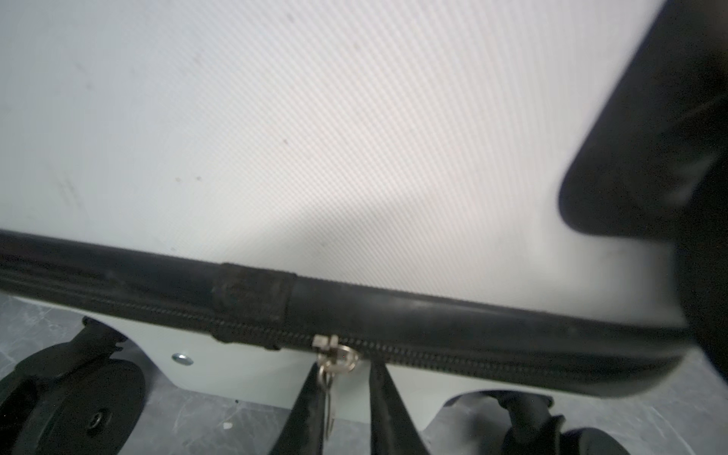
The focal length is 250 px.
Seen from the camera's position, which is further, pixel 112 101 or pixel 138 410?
pixel 138 410

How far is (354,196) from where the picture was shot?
67 mm

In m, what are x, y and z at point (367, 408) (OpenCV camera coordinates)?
(0.008, 0.081, 0.123)

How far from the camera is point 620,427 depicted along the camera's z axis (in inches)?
6.44

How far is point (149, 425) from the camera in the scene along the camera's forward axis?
17.2 centimetres

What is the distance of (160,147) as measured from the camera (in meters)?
0.066

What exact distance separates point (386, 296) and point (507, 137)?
0.056 meters

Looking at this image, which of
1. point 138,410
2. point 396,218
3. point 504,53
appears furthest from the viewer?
point 138,410

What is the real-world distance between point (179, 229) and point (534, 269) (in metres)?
0.110

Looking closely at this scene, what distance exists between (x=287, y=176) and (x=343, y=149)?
0.016 m

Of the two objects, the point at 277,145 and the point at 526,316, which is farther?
the point at 526,316

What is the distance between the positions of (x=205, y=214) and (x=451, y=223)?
0.071 meters

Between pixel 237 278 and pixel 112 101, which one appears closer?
pixel 112 101

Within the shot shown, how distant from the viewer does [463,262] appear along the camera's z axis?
7.8 centimetres

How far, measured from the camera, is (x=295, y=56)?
0.168ft

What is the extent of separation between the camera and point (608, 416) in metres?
0.167

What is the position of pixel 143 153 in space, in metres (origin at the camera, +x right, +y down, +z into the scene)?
(-0.056, -0.019, 0.068)

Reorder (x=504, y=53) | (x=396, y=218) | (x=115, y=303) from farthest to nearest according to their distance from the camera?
(x=115, y=303), (x=396, y=218), (x=504, y=53)

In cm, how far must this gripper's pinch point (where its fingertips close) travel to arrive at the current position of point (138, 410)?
18.9

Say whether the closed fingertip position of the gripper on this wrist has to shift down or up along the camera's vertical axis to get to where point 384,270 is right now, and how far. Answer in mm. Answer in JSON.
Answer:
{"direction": "up", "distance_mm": 38}

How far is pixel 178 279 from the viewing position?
88 mm

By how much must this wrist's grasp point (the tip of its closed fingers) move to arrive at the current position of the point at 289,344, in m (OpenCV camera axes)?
(-0.022, -0.011, 0.001)

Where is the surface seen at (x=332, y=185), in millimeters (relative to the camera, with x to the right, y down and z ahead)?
(-5, -10, 66)

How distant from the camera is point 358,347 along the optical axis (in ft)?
0.304

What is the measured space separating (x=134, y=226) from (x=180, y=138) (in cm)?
3.9

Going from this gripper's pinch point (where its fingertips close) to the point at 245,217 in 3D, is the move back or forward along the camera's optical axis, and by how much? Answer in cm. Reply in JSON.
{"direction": "back", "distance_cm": 1.8}
